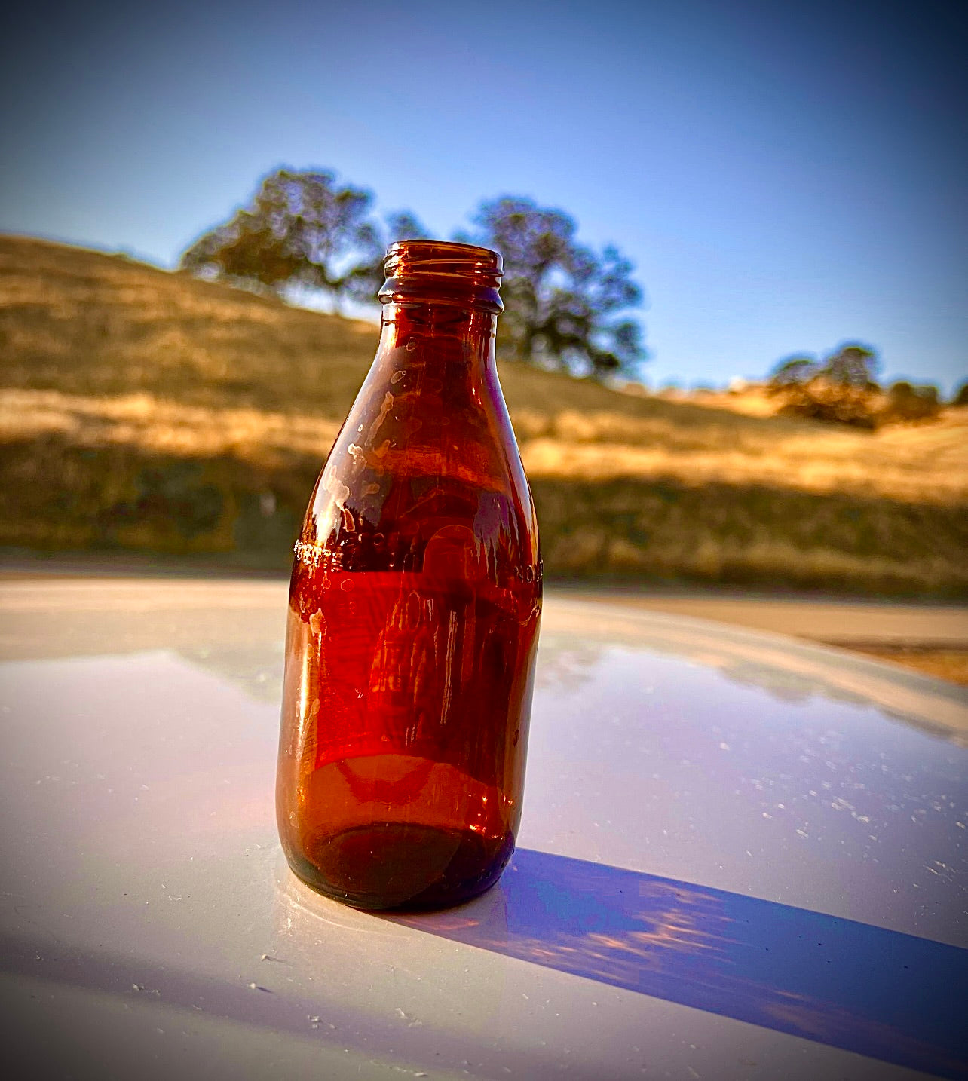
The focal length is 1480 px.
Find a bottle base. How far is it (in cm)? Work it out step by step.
Location: (401, 866)
Edges: (291, 866), (505, 864)
Size in the image = √((505 − 291)² + (866 − 864)²) = 214 px
True size ≈ 5.2 cm
Depth = focal length × true size ÷ size in the image = 1480 × 5.2 ÷ 214 = 36.0 cm
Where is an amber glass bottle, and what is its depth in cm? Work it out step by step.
Location: (412, 613)
Edges: (390, 904), (445, 246)
Size in the image = √((445 − 390)² + (904 − 246)²) = 660 px
True size ≈ 16.5 cm
Depth = focal length × true size ÷ size in the image = 1480 × 16.5 ÷ 660 = 37.0 cm
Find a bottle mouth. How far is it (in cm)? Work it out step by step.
Location: (442, 274)
Edges: (383, 267), (500, 281)
Size in the image = √((500 − 383)² + (281 − 267)²) = 118 px
True size ≈ 3.0 cm
Depth = focal length × true size ÷ size in the image = 1480 × 3.0 ÷ 118 = 37.6 cm
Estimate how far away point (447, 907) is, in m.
0.352
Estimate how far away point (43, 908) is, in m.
0.329
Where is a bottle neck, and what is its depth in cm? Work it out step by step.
Location: (439, 333)
Edges: (380, 324), (493, 341)
Size in the image = √((493 − 380)² + (341 − 324)²) = 114 px
True size ≈ 2.9 cm
Depth = focal length × true size ÷ size in the image = 1480 × 2.9 ÷ 114 = 37.6 cm
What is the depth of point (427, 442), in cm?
36.7
